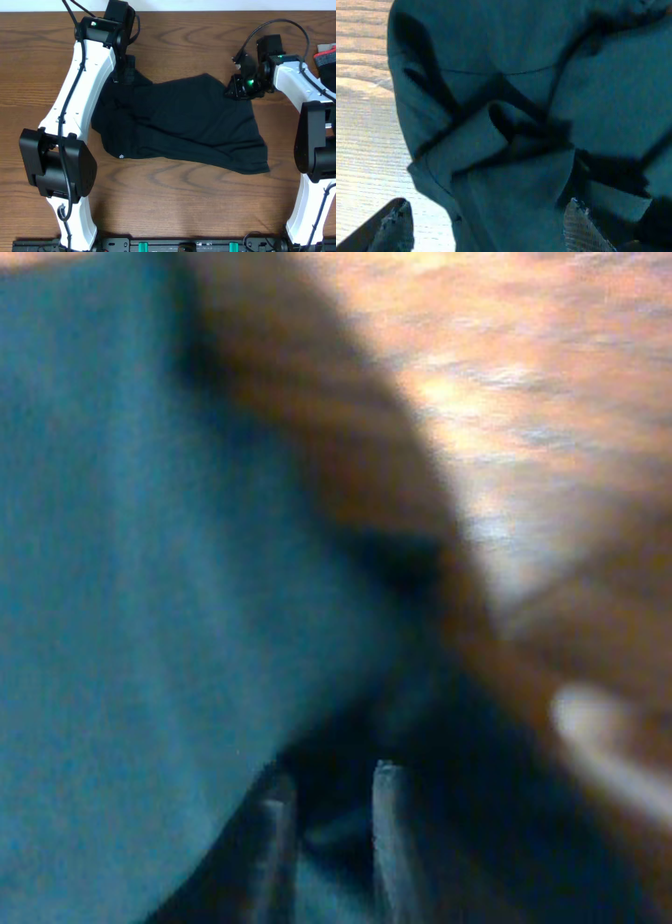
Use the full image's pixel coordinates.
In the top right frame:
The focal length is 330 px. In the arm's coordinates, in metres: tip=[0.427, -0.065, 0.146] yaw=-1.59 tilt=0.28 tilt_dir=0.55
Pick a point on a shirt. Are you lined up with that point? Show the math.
Shirt: pixel (569, 66)
Where the gripper would land: (520, 100)
Error right in the picture ~ 0.034 m
Error up in the picture ~ 0.026 m
Picture right, in the arm's axes = (cos(yaw), sin(yaw)) = (cos(-1.59), sin(-1.59)) = (-0.019, -1.000)
Picture up, in the arm's axes = (-sin(yaw), cos(yaw)) = (1.000, -0.019)
Move = error right * picture right + error up * picture up = 0.034 * (-0.019, -1.000) + 0.026 * (1.000, -0.019) = (0.025, -0.034) m
Target = tip + move = (0.427, -0.065) + (0.025, -0.034) = (0.452, -0.099) m
Length of the move = sqrt(0.025**2 + (-0.034)**2) = 0.042 m
Lined up (within 0.02 m)? 0.042 >= 0.02, so no
